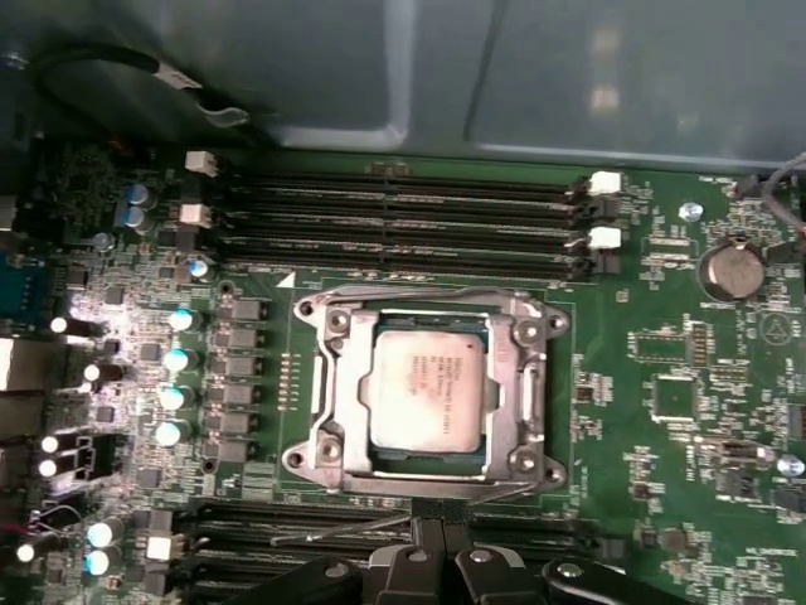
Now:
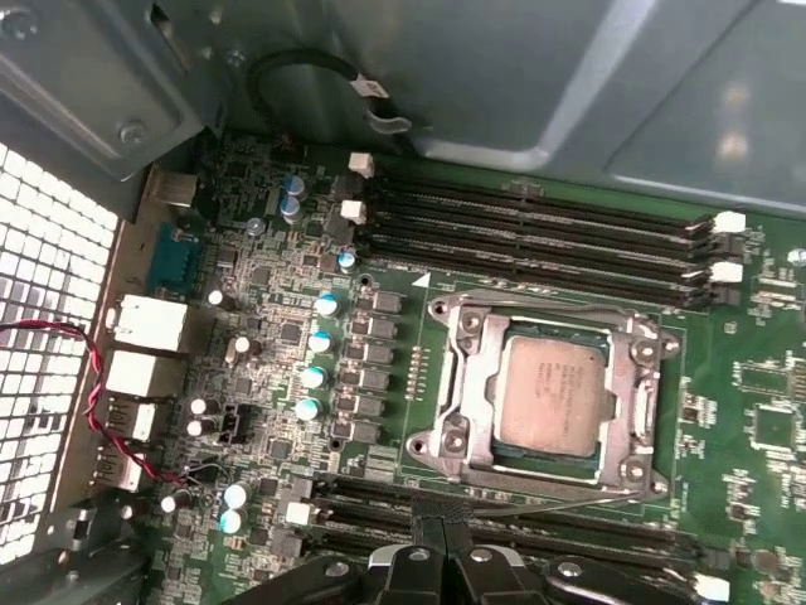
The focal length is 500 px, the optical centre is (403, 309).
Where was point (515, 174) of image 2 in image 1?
[378, 154]
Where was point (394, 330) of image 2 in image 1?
[259, 338]
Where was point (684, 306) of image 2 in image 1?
[569, 279]
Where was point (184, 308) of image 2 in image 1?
[11, 342]
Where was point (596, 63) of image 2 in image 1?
[396, 23]
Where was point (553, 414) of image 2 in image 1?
[432, 410]
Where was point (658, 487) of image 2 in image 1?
[555, 474]
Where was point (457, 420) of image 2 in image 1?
[332, 427]
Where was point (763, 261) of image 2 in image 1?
[653, 220]
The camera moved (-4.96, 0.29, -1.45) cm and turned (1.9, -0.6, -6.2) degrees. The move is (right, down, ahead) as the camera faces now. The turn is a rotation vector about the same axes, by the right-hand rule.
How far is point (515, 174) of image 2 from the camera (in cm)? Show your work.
Same point in image 1: (378, 154)
Lens distortion: small
With the camera's turn undone = (378, 154) rotated by (-1.9, 0.6, 6.2) degrees = (399, 171)
Shift in x = 399 - 515 = -116 px
Pixels from centre = 399 - 403 = -4 px
Depth = (focal length · move right - pixels from centre · move ahead) / shift = (500 · (-4.96) - (-4) · (-1.45)) / (-116) = (-2480 - 5.8) / (-116) = -2485.8 / (-116) = 21.4 cm
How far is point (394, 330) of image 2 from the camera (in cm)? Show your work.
Same point in image 1: (259, 338)
Lens distortion: small
With the camera's turn undone = (259, 338) rotated by (-1.9, 0.6, 6.2) degrees = (261, 339)
Shift in x = 261 - 394 = -133 px
Pixels from centre = 261 - 403 = -142 px
Depth = (focal length · move right - pixels from centre · move ahead) / shift = (500 · (-4.96) - (-142) · (-1.45)) / (-133) = (-2480 - 205.9) / (-133) = -2685.9 / (-133) = 20.2 cm
